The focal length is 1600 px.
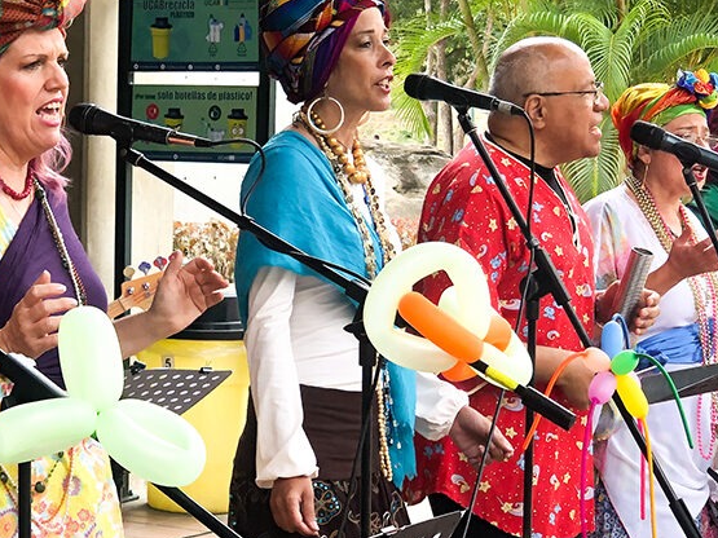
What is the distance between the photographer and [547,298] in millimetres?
4003

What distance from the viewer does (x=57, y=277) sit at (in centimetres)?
294

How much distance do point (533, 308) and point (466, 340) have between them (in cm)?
110

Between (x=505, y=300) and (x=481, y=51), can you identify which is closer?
(x=505, y=300)

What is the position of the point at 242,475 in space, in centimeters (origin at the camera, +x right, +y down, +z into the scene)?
(-25, 45, 348)

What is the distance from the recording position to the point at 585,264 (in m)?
4.02

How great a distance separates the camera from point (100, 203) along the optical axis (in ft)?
24.9

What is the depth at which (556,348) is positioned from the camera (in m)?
3.88

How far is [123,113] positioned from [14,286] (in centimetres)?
464

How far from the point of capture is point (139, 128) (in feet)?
8.75

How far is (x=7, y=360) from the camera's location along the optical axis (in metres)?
2.02

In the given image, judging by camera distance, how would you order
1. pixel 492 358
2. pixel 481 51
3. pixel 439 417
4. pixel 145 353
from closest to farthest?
pixel 492 358, pixel 439 417, pixel 145 353, pixel 481 51

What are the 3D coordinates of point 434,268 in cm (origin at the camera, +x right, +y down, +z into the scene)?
(11, 0, 234)

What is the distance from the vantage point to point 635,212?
15.5 ft

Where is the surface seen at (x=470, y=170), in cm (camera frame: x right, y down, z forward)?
(27, -24, 390)

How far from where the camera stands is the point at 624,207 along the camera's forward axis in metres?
4.72

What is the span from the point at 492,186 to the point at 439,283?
0.31 meters

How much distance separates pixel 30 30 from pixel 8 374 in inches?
43.9

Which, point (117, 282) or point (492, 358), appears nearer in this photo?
point (492, 358)

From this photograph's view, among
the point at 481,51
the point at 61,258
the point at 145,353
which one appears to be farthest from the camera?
the point at 481,51

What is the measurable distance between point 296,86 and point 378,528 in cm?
101

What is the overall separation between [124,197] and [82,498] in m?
4.82

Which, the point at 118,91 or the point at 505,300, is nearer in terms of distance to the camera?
the point at 505,300
